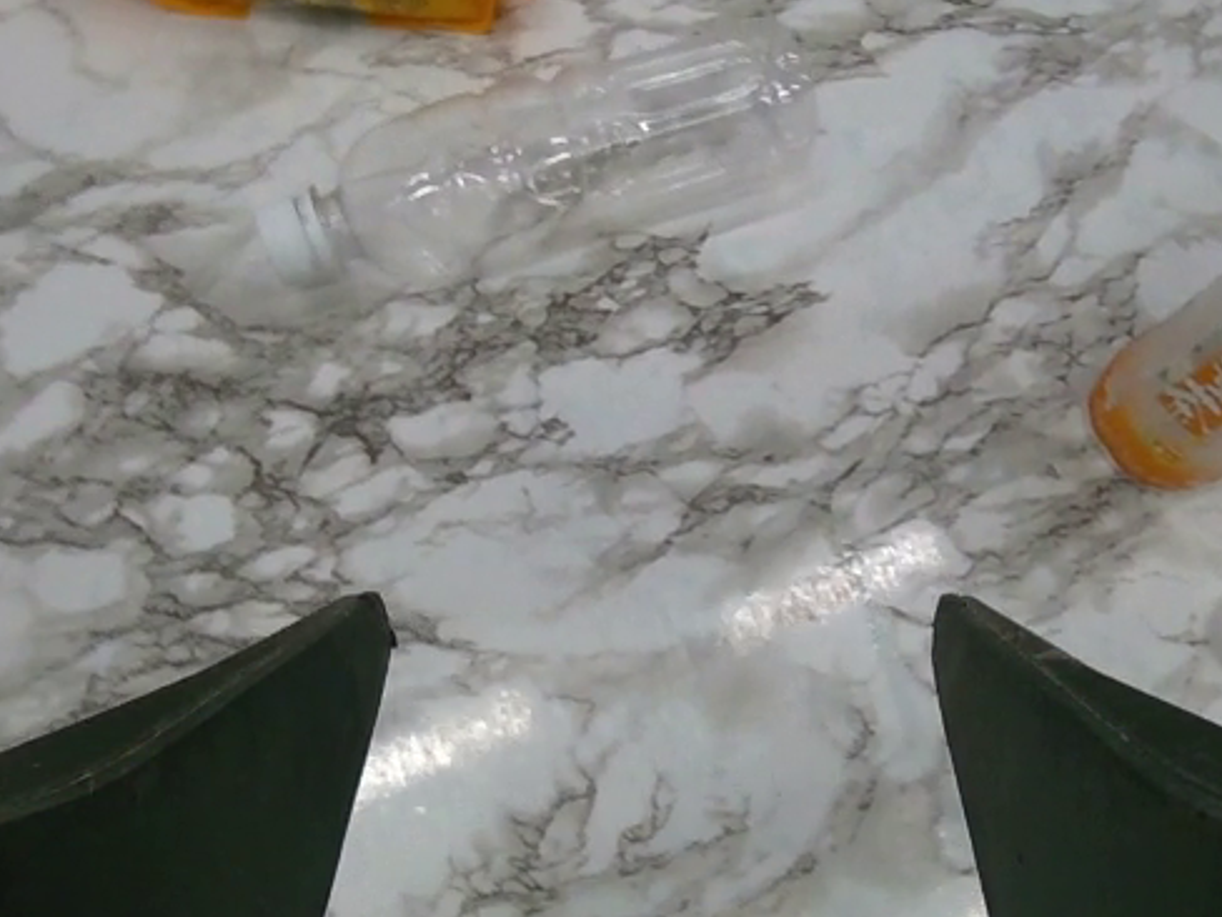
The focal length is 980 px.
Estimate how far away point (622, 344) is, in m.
0.392
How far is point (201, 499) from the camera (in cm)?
35.3
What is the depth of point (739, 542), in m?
0.375
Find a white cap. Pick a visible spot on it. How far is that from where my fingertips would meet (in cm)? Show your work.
Where the fingertips would meet: at (655, 622), depth ≈ 14.9 cm
White cap: at (294, 234), depth ≈ 34.2 cm
Ahead = object depth - fingertip depth = 34.2 - 14.9 = 19.3 cm
Right of the fingertips ≈ -13.5 cm
Down from the fingertips ≈ -11.1 cm
Total distance = √(ahead² + right² + down²) = √(19.3² + (-13.5)² + (-11.1)²) = 26.0 cm
